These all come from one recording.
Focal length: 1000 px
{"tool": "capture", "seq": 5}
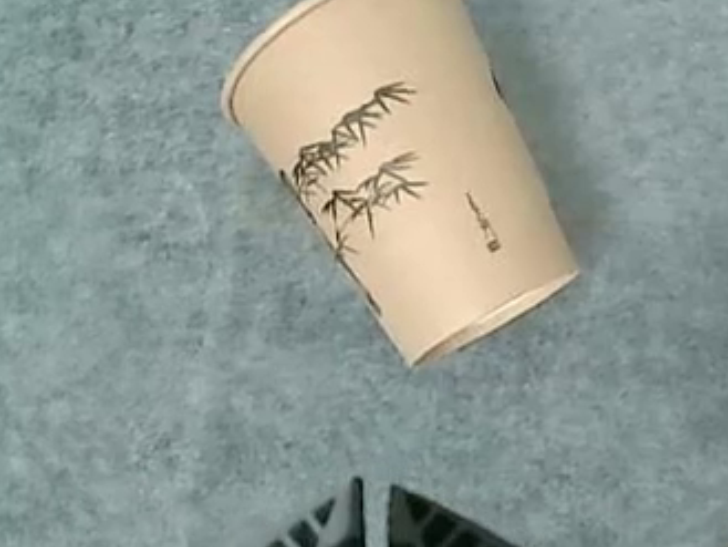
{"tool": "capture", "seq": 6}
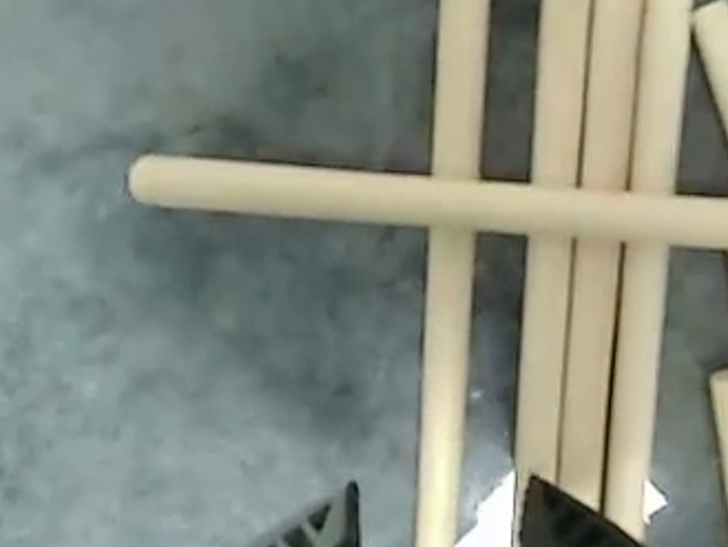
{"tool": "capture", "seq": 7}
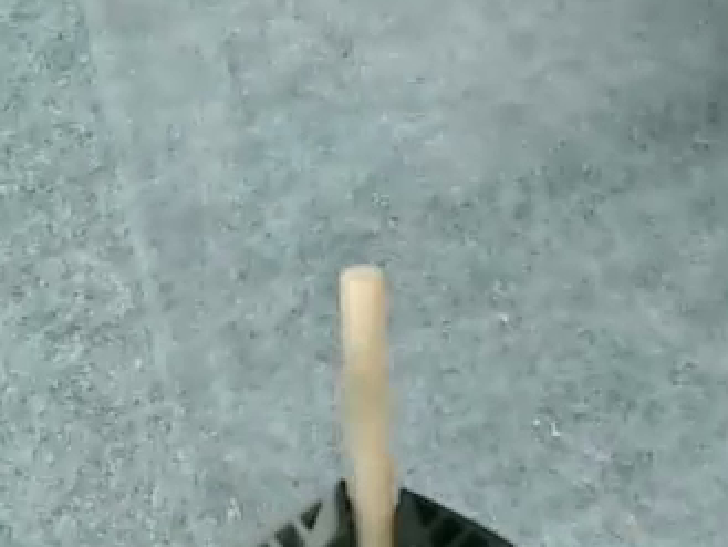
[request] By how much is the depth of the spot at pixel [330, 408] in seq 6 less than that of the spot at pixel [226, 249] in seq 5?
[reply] 184 mm
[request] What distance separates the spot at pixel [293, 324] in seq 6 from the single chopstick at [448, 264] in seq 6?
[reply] 23 mm
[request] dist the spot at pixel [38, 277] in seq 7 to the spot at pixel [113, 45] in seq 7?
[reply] 72 mm
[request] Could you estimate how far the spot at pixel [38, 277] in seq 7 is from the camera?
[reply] 311 mm
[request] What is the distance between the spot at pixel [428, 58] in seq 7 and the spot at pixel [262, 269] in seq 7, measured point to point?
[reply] 75 mm
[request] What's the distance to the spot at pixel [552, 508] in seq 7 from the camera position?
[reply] 266 mm
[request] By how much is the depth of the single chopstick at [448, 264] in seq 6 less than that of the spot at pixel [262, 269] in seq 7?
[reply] 165 mm
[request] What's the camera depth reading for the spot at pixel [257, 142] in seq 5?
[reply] 275 mm
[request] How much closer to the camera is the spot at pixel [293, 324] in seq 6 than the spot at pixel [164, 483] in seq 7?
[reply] 166 mm
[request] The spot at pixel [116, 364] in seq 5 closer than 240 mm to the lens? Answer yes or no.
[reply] no
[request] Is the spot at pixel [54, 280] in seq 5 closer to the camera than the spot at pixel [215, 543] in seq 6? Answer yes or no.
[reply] no
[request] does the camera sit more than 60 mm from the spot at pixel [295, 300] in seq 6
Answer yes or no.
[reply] yes
